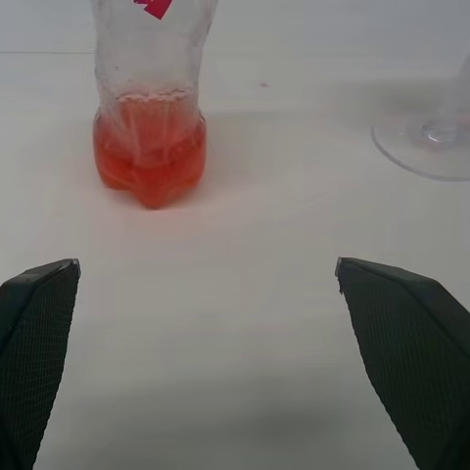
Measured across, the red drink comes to fifty-three millimetres.
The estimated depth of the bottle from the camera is one hundred sixty-seven millimetres.
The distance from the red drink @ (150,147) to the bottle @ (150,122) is eleven millimetres.
